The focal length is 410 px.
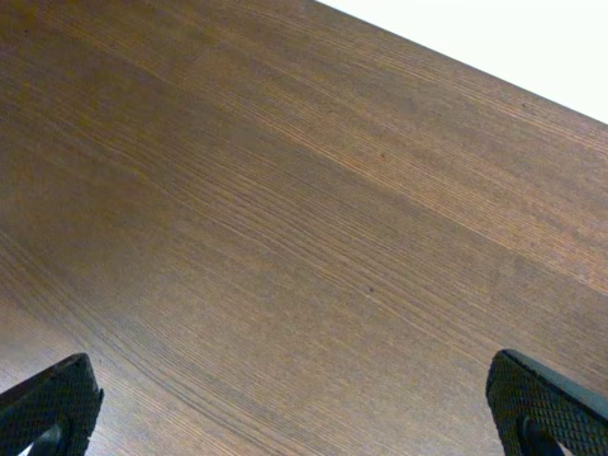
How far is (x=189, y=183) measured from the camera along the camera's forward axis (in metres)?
0.41

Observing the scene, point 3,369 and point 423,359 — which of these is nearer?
point 423,359

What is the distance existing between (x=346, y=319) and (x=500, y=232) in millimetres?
164

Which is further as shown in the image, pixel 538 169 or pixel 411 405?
pixel 538 169

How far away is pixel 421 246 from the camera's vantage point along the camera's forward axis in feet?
1.27

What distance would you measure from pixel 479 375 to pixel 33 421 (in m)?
0.37

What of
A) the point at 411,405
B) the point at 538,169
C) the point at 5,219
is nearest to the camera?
the point at 411,405

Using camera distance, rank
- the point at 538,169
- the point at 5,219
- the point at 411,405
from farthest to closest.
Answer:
the point at 5,219
the point at 538,169
the point at 411,405

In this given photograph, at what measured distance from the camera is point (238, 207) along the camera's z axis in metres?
0.41

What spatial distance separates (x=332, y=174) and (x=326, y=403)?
21.4cm

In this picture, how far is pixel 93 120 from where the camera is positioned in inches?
17.09

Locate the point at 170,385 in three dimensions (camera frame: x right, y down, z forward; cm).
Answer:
(-12.6, 14.8, 38.3)

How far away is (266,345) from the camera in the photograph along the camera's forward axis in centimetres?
38.2

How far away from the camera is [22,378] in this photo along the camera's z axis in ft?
1.30

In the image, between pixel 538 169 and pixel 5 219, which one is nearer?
pixel 538 169

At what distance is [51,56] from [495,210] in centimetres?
49.9

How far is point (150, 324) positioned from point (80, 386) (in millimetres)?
328

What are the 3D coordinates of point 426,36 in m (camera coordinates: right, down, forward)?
(0.124, -0.195, 0.417)

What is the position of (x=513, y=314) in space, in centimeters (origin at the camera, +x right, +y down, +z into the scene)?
(18.8, 7.8, 37.0)

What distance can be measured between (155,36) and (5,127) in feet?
0.63

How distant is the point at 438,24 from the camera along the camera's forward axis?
1.368 ft

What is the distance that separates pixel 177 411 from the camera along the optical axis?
378mm

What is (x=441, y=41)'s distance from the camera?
0.41 metres
